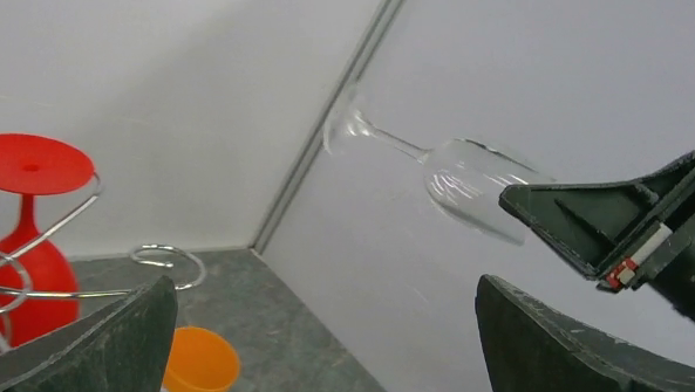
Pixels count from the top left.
> Distance from the spot at (463,233) to the spot at (251,86) (inches)? No need to be exact.
17in.
> Distance from the spot at (137,117) to the spot at (252,71) (inches)? No need to be exact.
8in.
> Distance from the spot at (215,295) to the spot at (501,29) (inches)? No need to be exact.
26in.
> Give me the range from the camera to the spot at (137,117). Give it in inches. No need to be exact.
29in.
